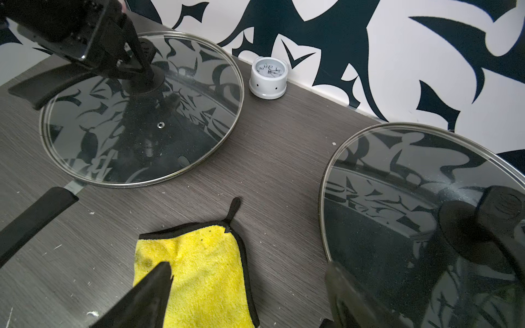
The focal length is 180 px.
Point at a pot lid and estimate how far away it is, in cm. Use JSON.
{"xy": [123, 140], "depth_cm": 25.7}
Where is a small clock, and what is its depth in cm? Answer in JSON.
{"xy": [268, 67], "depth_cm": 41.1}
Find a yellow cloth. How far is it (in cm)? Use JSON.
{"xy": [206, 302], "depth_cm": 22.5}
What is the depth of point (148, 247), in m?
0.254
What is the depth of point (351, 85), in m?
0.408
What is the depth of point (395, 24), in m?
0.309
